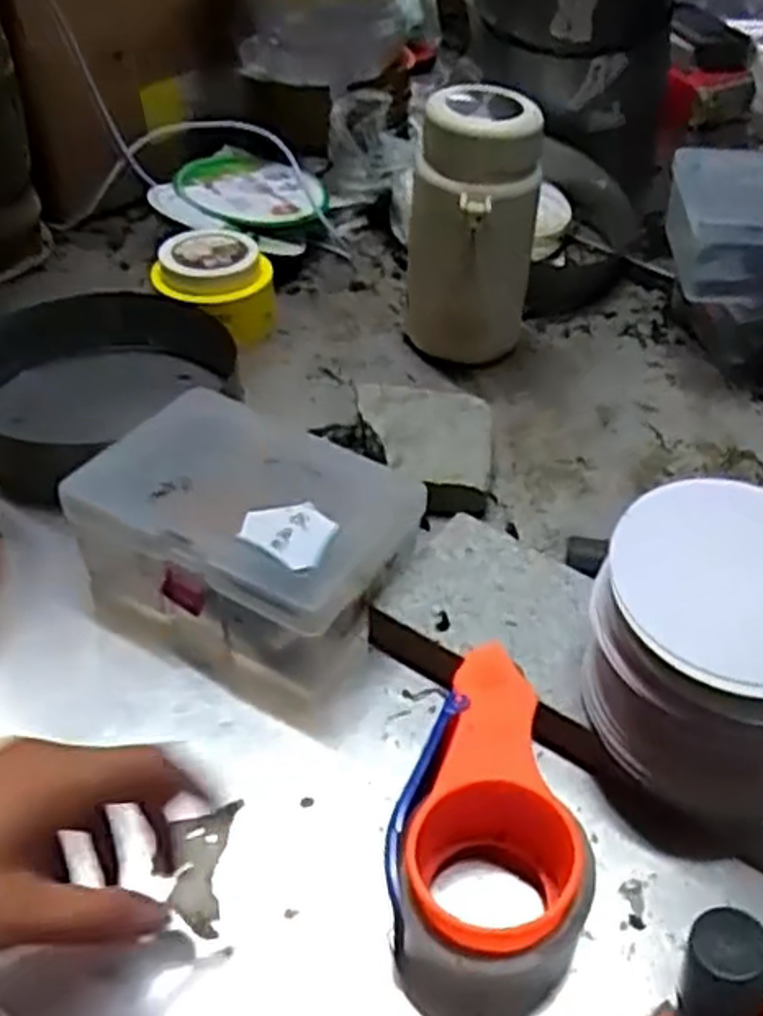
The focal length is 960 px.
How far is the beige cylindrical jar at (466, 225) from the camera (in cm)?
75.3
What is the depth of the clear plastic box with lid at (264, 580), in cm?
58.9
